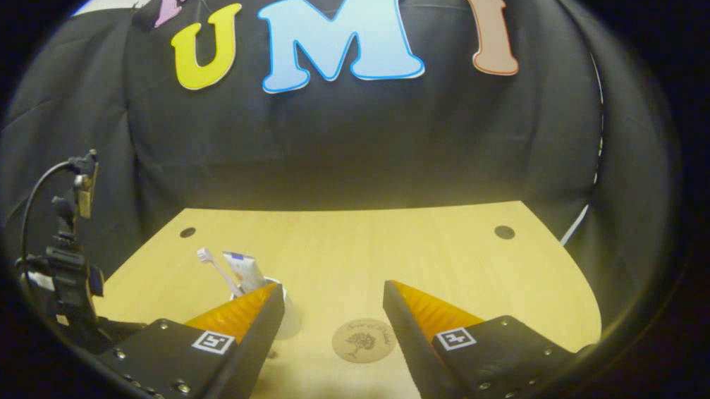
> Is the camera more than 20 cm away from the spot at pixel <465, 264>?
Yes
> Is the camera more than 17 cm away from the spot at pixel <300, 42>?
Yes
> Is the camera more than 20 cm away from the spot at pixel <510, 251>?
Yes
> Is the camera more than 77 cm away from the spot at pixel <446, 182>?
No
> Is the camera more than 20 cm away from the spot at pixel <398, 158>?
Yes
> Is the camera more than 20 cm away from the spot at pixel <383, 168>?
Yes
